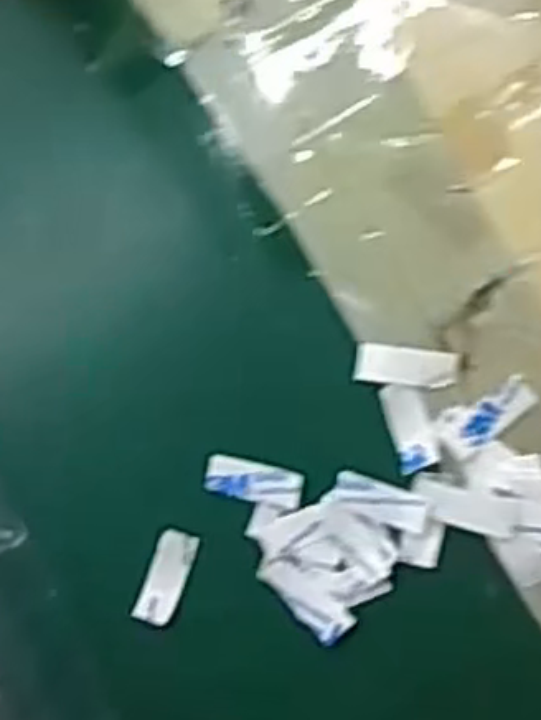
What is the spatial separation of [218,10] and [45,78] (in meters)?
0.060

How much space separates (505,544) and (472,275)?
0.247 feet

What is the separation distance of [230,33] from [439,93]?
0.062m

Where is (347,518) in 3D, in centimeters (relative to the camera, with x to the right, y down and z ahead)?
(2.2, 4.5, 32.1)

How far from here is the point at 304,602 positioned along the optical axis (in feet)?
1.044

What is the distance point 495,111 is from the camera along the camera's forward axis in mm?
325

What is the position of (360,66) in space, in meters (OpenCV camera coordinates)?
(0.025, -0.084, 0.329)

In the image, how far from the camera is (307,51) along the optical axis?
0.329 m

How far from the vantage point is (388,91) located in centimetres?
32.9

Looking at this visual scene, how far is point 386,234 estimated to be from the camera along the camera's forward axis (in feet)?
1.064

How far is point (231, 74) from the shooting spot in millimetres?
331

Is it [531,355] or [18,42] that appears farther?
[18,42]

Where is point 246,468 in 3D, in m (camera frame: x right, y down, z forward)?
(-0.007, 0.032, 0.326)

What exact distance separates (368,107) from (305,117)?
0.71 inches

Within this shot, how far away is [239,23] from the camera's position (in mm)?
331

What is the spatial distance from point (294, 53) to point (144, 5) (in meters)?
0.047

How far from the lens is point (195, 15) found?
1.087ft

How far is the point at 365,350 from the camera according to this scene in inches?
12.69
